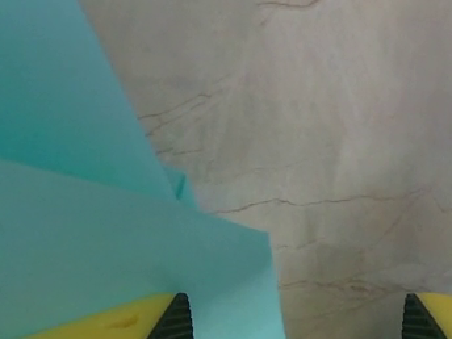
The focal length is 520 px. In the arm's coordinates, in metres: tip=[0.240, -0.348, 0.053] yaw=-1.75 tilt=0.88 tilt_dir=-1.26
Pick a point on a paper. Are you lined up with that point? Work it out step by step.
Paper: at (53, 248)
Where the gripper would land, going straight down: (201, 281)
Gap right in the picture ≈ -0.031 m
Gap up in the picture ≈ 0.015 m
Picture right, in the arm's axes = (cos(yaw), sin(yaw)) = (cos(-1.75), sin(-1.75)) = (-0.178, -0.984)
Picture up, in the arm's axes = (-sin(yaw), cos(yaw)) = (0.984, -0.178)
Move = gap right · picture right + gap up · picture up = -0.031 · (-0.178, -0.984) + 0.015 · (0.984, -0.178) = (0.020, 0.028) m
New position = tip + move = (0.240, -0.348) + (0.020, 0.028) = (0.260, -0.320) m
Length of the move = √(0.020² + 0.028²) = 0.034 m
Lined up (within 0.02 m)? 0.034 ≥ 0.02, so no
